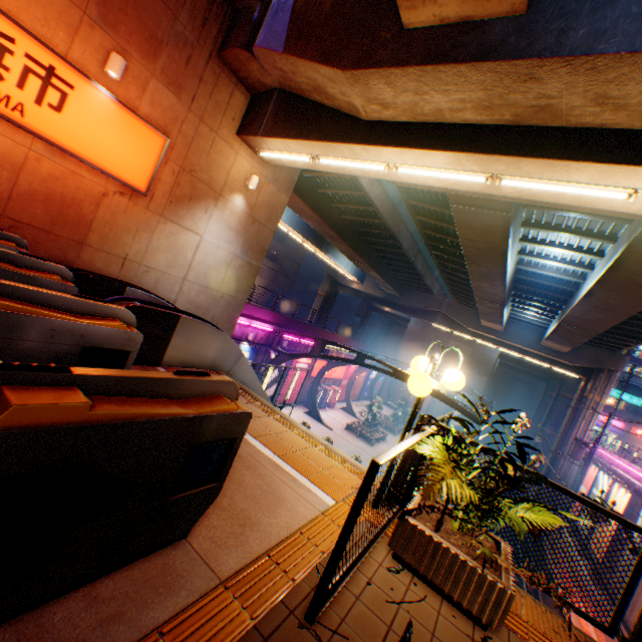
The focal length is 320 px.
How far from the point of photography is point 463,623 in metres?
2.81

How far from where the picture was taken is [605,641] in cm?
1390

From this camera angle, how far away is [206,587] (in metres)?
2.17

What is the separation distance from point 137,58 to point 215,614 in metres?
10.4

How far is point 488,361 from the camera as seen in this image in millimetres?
41781

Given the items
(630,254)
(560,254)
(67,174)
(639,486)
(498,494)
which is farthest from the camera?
(639,486)

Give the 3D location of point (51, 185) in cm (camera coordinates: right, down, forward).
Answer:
(-598, -302, 712)

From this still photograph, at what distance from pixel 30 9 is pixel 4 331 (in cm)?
746

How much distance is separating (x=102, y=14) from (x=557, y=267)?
2050cm

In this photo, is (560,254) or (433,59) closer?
(433,59)

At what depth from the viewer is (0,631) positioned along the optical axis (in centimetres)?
154

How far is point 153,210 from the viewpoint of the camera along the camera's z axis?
9.02 m

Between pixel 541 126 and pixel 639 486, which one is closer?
pixel 541 126

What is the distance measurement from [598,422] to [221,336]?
67.9 metres

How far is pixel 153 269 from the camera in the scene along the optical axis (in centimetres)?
962

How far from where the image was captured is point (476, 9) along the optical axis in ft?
17.4

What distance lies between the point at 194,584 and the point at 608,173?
26.3 ft

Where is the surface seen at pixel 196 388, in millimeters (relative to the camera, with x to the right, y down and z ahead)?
(-900, 488, 2312)

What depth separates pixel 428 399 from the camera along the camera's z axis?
43531 millimetres

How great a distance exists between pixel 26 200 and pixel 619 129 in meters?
11.4

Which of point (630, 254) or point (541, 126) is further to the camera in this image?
point (630, 254)

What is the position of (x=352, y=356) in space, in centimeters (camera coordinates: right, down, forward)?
(340, 383, 3456)

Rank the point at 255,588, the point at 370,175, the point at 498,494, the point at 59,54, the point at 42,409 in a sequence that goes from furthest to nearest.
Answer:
the point at 370,175 → the point at 59,54 → the point at 498,494 → the point at 255,588 → the point at 42,409
